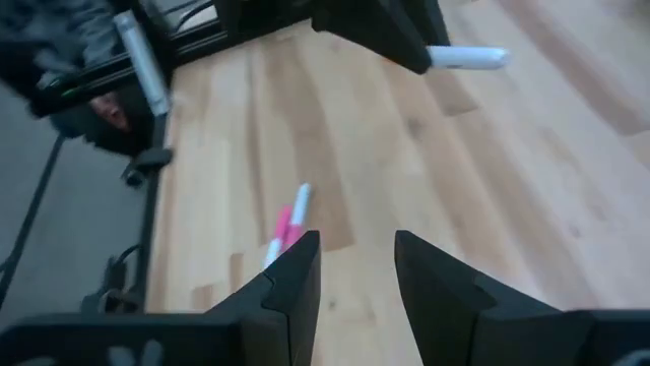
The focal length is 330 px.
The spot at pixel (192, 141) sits 457mm from the camera.
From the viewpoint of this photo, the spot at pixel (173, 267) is 358mm away.
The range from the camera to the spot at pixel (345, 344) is 275mm.
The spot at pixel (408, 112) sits 385mm from the camera.
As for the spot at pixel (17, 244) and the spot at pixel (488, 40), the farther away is the spot at pixel (17, 244).
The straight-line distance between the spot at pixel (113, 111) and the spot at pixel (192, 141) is 857mm.
